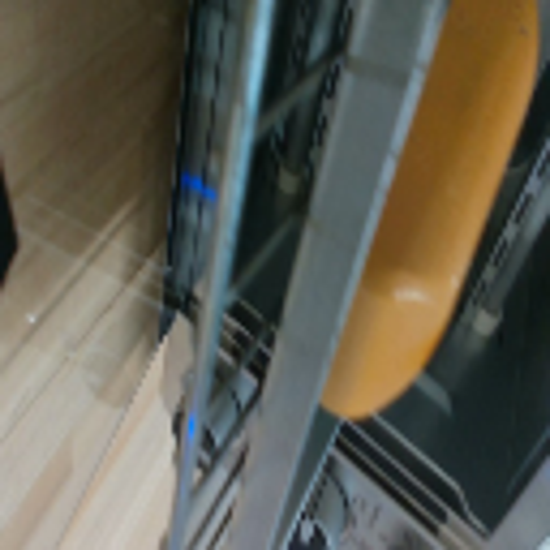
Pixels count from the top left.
Along the camera's viewing axis, pixel column 453, row 444 is 27.8 centimeters out.
Pixel column 483, row 169 is at a depth of 13.3 centimeters.
Of pixel column 461, row 36 and pixel column 479, row 371, the camera is farther from pixel column 479, row 371.
The range from the camera to pixel column 466, row 302 is 31.9 centimeters.
